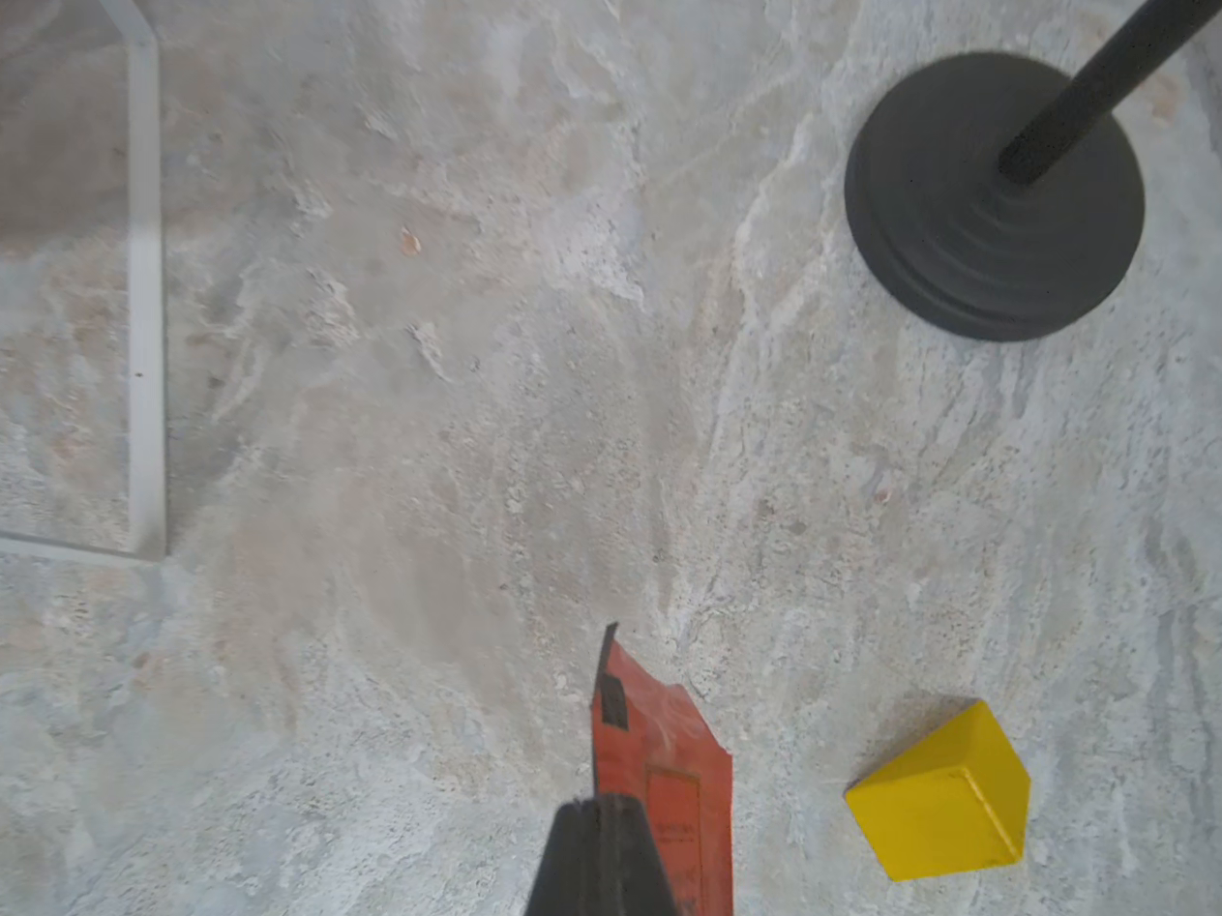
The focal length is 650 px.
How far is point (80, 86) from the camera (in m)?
0.27
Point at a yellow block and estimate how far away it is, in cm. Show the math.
Location: (940, 790)
Opposite edges: (876, 853), (1022, 767)
Apparent size = √((1022 − 876)² + (853 − 767)²) = 169 px
True size ≈ 5.4 cm
Depth = focal length × true size / apparent size = 650 × 5.4 / 169 = 20.8 cm
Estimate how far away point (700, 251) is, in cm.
25.7
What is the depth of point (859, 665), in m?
0.23
